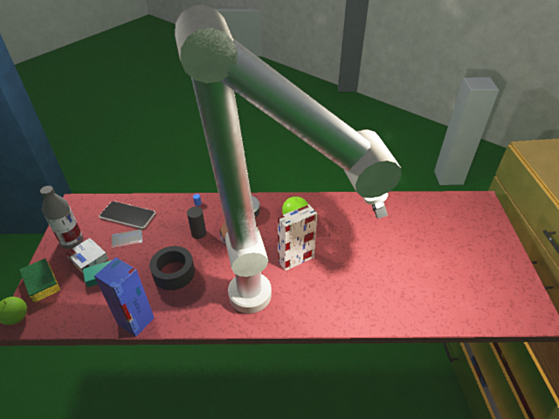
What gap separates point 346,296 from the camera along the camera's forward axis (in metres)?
1.137

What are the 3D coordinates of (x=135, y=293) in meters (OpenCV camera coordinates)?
(-0.321, 0.189, 0.990)

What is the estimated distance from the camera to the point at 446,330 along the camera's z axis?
1.066 metres

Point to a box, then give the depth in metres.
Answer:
(125,296), 0.961 metres

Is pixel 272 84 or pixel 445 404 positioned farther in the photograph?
pixel 445 404

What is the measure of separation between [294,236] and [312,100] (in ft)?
1.577

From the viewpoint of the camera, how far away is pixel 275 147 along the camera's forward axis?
112.46 inches

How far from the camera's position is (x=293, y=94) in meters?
0.687

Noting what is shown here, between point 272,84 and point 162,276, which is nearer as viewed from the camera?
point 272,84

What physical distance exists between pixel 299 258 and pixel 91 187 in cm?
183.1

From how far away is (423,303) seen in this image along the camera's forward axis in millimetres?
1121

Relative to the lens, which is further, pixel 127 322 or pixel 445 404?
pixel 445 404

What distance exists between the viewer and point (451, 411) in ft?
5.469

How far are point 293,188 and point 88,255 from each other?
59.85 inches

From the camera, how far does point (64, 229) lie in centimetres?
120.5

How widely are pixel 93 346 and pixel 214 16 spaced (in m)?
1.639

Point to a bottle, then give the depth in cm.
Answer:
(60, 219), 118.1 cm

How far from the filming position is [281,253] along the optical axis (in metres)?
1.171

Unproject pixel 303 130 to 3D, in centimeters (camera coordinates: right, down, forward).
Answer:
(3.8, -12.7, 70.9)
